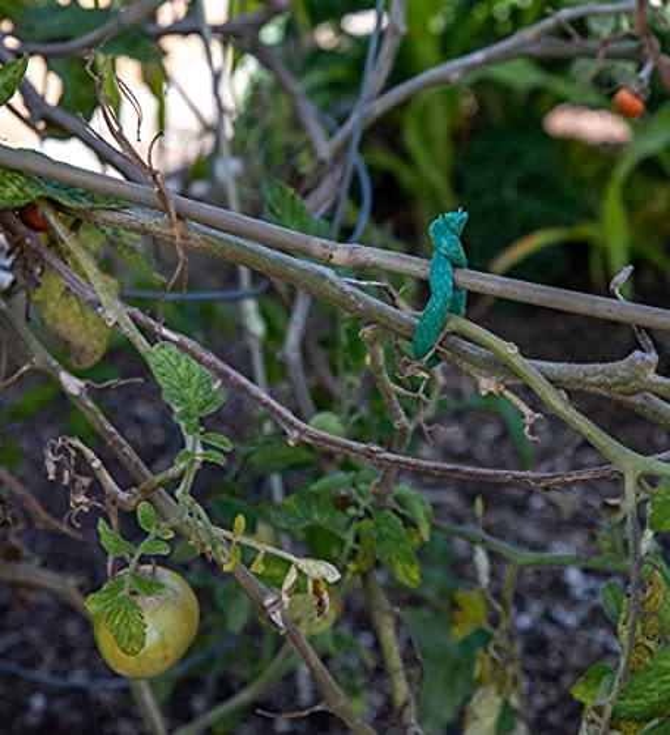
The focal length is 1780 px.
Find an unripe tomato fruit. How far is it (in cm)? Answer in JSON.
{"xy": [160, 628], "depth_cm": 92.7}
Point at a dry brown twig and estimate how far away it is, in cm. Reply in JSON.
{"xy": [137, 159], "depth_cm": 86.4}
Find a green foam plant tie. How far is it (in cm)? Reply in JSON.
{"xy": [441, 282], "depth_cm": 85.6}
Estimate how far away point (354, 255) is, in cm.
86.7
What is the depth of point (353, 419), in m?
1.186
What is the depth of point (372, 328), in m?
0.904
